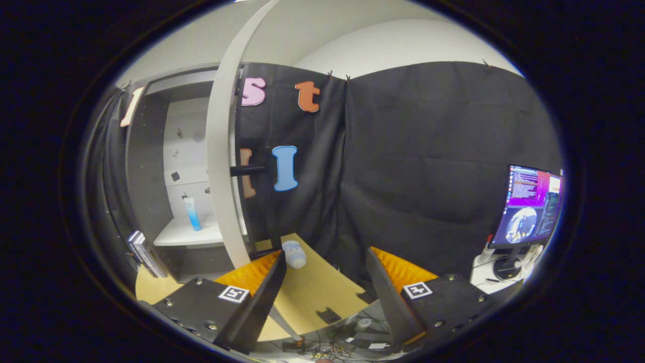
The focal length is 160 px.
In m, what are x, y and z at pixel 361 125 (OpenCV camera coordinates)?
(0.253, -0.525, 1.110)

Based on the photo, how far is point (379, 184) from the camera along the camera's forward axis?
3.424 ft

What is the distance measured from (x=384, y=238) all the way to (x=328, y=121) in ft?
3.432

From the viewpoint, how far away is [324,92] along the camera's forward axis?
1.063 meters

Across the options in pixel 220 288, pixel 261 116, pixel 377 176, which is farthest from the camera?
pixel 377 176

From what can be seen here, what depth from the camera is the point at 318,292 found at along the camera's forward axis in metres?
0.500

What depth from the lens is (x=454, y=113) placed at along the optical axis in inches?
22.60

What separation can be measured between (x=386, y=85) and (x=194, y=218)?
1.339m

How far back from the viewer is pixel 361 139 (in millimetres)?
1124

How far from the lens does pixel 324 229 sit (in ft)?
4.537

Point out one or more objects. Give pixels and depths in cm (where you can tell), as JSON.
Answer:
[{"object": "white shelf", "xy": [184, 234]}, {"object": "lit monitor", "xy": [531, 206]}, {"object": "cabinet", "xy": [151, 181]}, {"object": "tan table", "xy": [322, 295], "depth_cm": 48.3}, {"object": "dark handle", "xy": [248, 170]}]

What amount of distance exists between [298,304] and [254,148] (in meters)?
0.911

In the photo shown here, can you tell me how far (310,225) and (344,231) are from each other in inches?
12.79

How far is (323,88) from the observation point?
105.4 cm

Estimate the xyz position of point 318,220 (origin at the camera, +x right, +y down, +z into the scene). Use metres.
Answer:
(-0.061, 0.290, 1.280)

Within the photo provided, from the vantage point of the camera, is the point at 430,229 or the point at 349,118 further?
the point at 349,118

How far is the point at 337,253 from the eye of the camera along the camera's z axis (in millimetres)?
1459

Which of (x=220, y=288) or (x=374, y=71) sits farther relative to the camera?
(x=374, y=71)
